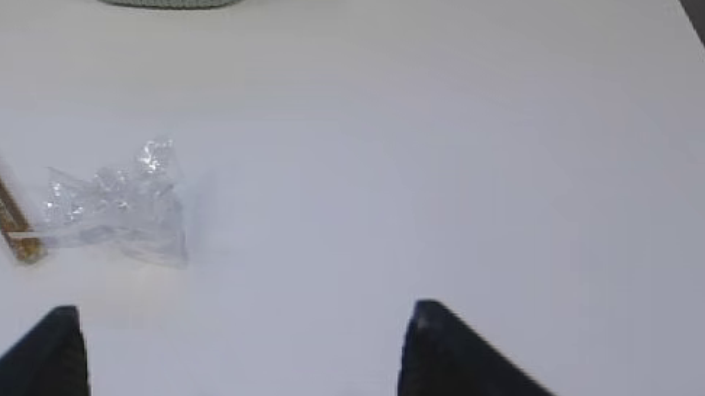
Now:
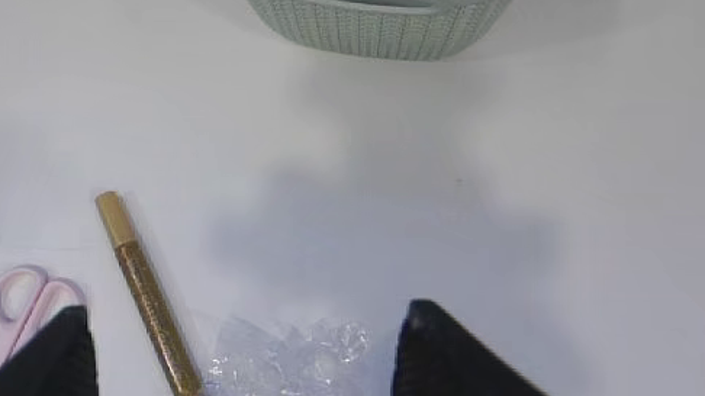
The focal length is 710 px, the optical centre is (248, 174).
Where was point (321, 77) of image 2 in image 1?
[133, 23]
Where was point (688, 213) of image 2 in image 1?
[415, 78]
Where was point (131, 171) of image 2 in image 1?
out of view
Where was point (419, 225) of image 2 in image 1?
[218, 105]
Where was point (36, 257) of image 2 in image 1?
out of view
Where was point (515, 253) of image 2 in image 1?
[294, 114]
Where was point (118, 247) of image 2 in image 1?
out of view
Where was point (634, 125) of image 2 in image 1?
[370, 32]
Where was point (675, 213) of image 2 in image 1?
[406, 79]
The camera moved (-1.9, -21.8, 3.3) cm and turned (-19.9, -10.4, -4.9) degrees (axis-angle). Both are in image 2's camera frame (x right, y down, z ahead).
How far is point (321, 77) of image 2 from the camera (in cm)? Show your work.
Match in image 1: (133, 23)
Lens distortion: small
Without the rotation = (133, 23) rotated by (19.9, 10.4, 4.9) degrees = (283, -270)
Shift in y = -270 - 77 = -347 px
Pixels from centre = -270 - 174 = -444 px
Depth = (focal length * move down - pixels from centre * move ahead) / shift = (710 * (-21.8) - (-444) * 3.3) / (-347) = (-15478 - (-1465.2)) / (-347) = -14012.8 / (-347) = 40.4 cm
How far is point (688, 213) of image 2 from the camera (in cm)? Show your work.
Match in image 1: (415, 78)
Lens distortion: small
Without the rotation = (415, 78) rotated by (19.9, 10.4, 4.9) degrees = (611, -190)
Shift in y = -190 - 213 = -403 px
Pixels from centre = -190 - 174 = -364 px
Depth = (focal length * move down - pixels from centre * move ahead) / shift = (710 * (-21.8) - (-364) * 3.3) / (-403) = (-15478 - (-1201.2)) / (-403) = -14276.8 / (-403) = 35.4 cm
